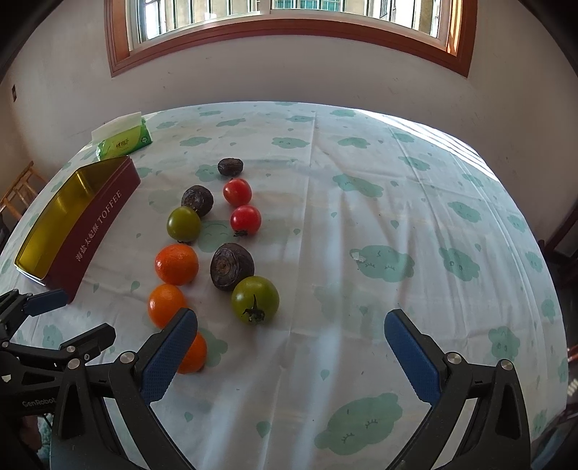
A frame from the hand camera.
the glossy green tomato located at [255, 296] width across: 1.4 in
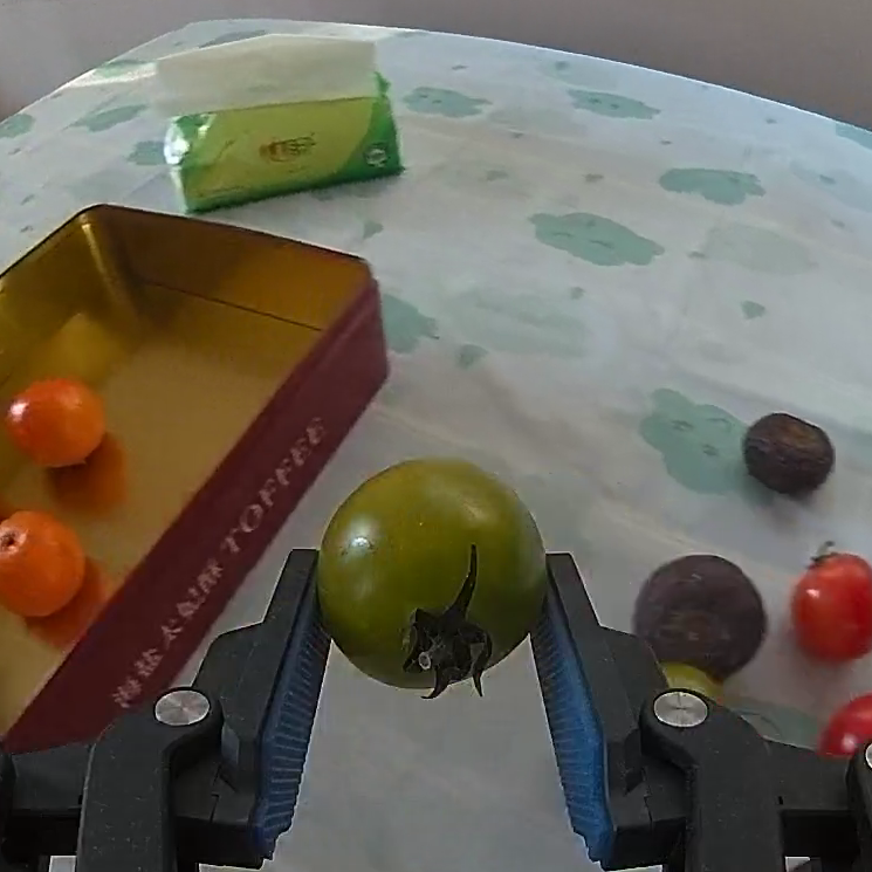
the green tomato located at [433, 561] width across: 1.3 in
